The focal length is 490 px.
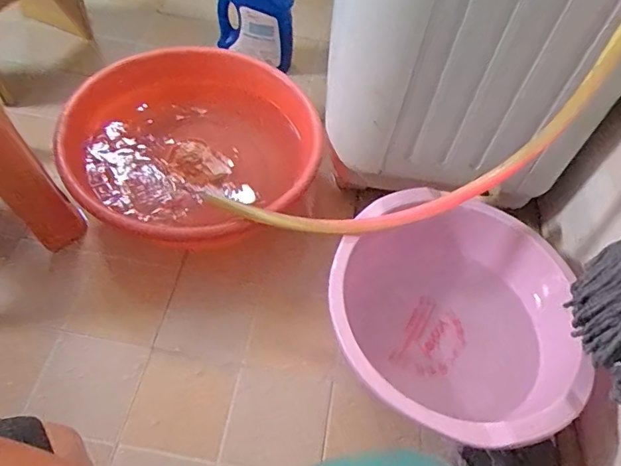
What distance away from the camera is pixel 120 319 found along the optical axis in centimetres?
86.6

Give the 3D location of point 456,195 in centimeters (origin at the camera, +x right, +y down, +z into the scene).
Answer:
(21.5, -5.5, 72.2)

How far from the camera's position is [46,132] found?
1053mm

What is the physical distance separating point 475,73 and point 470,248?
0.288 meters

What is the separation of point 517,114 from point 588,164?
0.664ft

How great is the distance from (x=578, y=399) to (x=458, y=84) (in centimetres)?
46.7

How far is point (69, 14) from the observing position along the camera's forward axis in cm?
116.8

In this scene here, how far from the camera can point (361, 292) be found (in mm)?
855

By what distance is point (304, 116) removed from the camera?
0.992m

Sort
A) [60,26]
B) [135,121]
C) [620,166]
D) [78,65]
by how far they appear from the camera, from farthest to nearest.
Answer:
[78,65], [60,26], [135,121], [620,166]

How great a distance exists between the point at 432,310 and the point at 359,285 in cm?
13.5

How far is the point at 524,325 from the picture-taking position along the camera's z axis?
0.810 m

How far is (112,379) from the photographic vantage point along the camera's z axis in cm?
76.4

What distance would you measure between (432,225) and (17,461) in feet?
2.225

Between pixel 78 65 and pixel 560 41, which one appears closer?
pixel 560 41

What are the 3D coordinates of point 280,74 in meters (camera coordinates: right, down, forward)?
(-0.060, -0.322, 1.000)

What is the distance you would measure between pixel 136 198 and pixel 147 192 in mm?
27

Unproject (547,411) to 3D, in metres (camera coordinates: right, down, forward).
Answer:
(0.301, 0.228, 0.626)

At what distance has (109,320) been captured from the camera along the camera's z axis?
33.97 inches

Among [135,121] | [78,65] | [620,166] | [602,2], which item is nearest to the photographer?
[602,2]

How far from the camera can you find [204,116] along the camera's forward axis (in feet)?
3.284

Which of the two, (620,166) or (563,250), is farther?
(563,250)

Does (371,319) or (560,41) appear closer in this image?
(560,41)
